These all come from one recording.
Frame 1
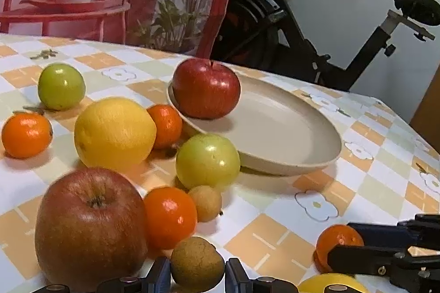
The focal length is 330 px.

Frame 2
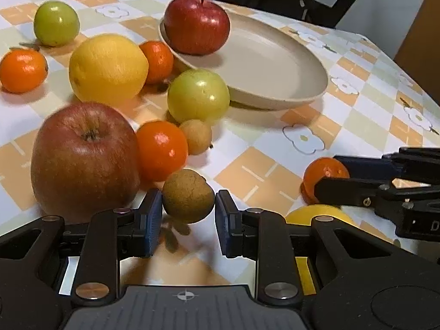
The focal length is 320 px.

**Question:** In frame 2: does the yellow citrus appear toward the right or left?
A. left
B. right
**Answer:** A

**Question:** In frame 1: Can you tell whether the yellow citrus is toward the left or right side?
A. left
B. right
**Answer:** A

